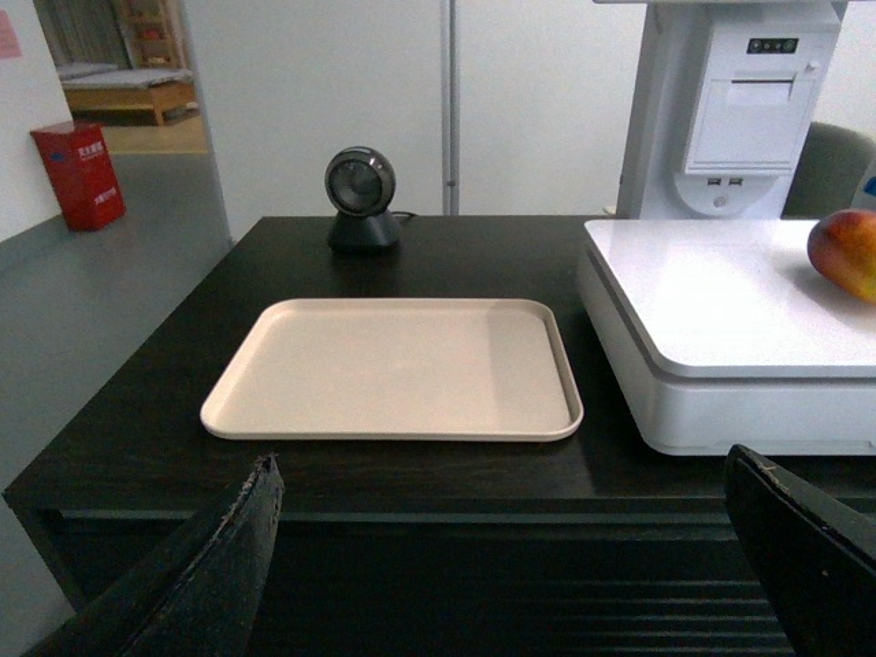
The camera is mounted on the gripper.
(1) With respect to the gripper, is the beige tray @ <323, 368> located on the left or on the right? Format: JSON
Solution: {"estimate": "left"}
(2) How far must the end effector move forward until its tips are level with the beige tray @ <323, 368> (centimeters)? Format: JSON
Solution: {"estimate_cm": 34.3}
